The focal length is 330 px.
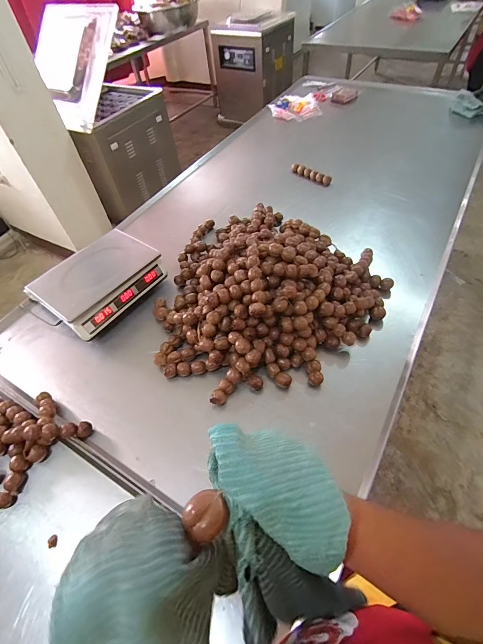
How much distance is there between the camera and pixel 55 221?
2169 millimetres

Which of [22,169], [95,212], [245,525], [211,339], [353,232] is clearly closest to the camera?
[245,525]

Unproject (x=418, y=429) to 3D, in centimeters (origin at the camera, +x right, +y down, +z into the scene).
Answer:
(85.2, 51.7, 159.8)

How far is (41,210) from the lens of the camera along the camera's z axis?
2.180 meters

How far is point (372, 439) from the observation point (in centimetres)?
72.1

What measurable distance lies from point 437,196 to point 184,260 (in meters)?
0.944

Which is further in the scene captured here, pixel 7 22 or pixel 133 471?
pixel 7 22

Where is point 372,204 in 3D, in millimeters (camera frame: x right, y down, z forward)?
(487, -437, 1237)

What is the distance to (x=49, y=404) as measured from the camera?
31.20 inches

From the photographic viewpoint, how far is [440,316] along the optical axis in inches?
85.16

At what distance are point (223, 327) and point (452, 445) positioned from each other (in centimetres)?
135.8

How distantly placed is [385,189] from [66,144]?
1.841 meters

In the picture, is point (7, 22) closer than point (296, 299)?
No

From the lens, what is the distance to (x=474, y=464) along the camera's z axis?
149.5 centimetres

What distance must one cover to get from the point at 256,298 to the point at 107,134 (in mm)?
1884

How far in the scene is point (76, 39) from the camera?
2054mm

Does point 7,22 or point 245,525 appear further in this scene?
point 7,22

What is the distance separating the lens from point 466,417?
1636mm

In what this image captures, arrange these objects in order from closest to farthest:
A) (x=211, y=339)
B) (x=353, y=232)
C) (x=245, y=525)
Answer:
(x=245, y=525), (x=211, y=339), (x=353, y=232)

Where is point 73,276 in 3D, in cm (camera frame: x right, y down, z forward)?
(-49.3, -13.2, 97.5)

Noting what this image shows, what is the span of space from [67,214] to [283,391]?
2.014 m

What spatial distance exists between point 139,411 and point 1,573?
0.376 meters

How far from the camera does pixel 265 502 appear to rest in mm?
269
